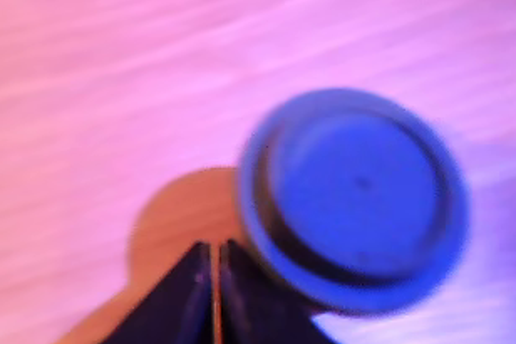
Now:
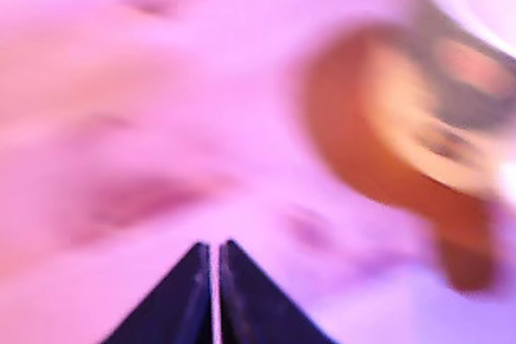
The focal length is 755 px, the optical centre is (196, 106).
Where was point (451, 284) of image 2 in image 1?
out of view
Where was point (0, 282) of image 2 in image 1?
out of view
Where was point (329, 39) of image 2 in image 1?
out of view
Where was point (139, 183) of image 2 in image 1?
out of view
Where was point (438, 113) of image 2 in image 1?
out of view
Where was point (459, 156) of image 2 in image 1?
out of view
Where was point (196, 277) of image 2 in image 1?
on the gripper
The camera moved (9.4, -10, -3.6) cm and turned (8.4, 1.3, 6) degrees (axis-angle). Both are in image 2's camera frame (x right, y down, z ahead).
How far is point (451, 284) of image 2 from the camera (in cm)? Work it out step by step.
In image 1: out of view, so can't triangulate
Depth by eye ≈ 25.8 cm
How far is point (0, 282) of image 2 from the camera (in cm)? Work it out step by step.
In image 1: out of view, so can't triangulate
Depth by eye ≈ 25.0 cm
